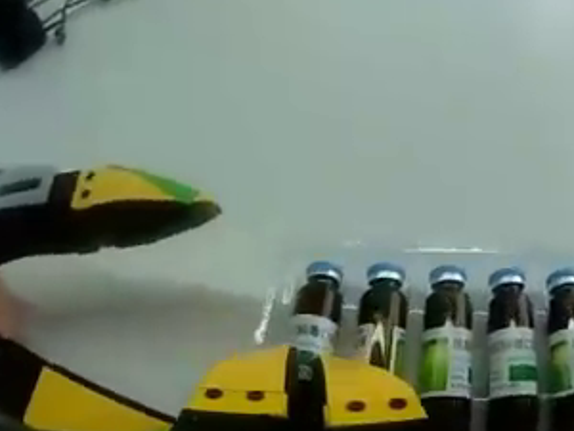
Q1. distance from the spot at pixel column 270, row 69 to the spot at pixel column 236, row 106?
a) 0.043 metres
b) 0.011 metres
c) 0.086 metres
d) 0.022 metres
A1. a)

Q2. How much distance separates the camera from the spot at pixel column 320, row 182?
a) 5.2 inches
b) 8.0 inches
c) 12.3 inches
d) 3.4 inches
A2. b)

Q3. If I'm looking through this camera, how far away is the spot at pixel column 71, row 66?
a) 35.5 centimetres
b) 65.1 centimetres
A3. a)

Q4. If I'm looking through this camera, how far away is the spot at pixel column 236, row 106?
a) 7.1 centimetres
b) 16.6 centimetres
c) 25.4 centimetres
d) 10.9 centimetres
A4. c)

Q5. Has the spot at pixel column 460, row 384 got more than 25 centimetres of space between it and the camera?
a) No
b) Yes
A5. a)

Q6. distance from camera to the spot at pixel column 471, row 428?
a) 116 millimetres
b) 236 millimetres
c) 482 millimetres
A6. a)

